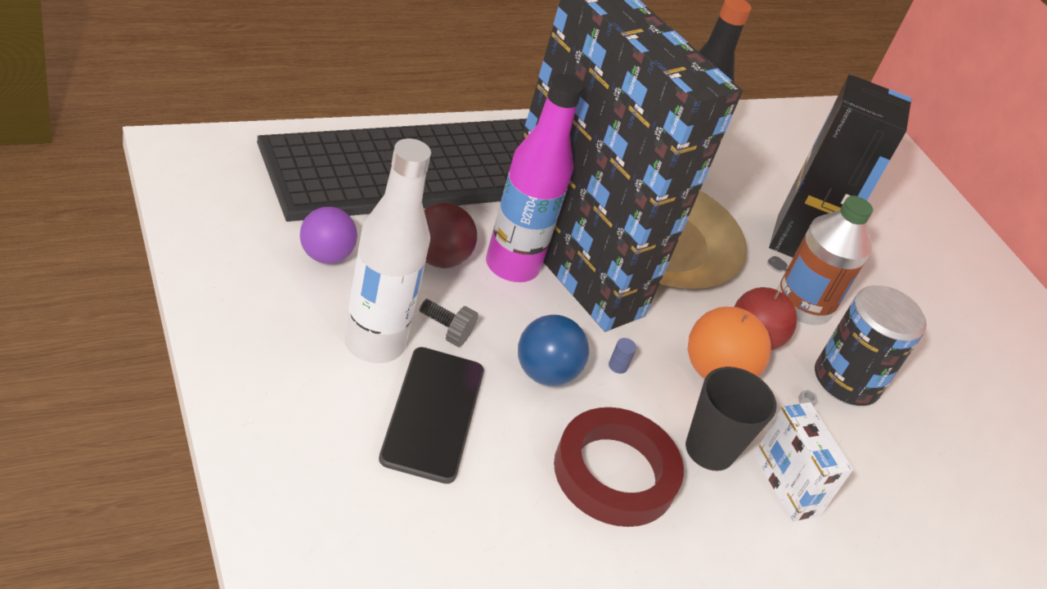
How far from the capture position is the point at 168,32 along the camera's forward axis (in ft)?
9.123

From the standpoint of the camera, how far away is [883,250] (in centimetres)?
137.0

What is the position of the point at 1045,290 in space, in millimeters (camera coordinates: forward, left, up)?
(1388, -639, 5)

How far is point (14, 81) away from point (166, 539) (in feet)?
3.402

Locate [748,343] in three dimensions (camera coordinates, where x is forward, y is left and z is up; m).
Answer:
(1.094, -0.217, -0.048)

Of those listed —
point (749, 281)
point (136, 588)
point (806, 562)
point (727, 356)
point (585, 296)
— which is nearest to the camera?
point (806, 562)

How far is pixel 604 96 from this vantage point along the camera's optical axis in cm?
105.8

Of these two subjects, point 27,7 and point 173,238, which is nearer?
point 173,238

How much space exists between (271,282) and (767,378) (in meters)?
0.510

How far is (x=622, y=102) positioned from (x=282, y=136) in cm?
40.6

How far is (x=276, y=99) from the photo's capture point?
269.0 cm

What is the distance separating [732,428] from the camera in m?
1.006

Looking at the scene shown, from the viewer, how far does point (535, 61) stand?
3.058 metres

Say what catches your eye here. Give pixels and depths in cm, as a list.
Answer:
- nut (808,396): 115.8 cm
- key (777,264): 130.0 cm

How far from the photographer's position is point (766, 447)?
106.8 centimetres

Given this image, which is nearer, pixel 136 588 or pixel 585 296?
pixel 585 296

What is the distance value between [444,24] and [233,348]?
219.8cm

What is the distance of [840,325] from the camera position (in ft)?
3.748
